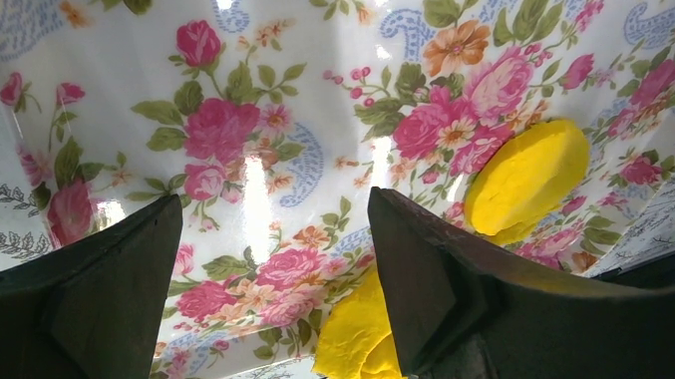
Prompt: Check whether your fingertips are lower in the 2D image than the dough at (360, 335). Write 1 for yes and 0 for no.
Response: 0.

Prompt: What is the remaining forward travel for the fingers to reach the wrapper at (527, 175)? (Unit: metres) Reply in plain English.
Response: The remaining forward travel before the fingers are even with the wrapper at (527, 175) is 0.031 m.

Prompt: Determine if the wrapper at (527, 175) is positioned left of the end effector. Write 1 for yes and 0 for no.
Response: 0

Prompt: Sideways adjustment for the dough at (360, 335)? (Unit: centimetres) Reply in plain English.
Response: Compared with the fingertips, the dough at (360, 335) sits off to the side by 4.2 cm right.

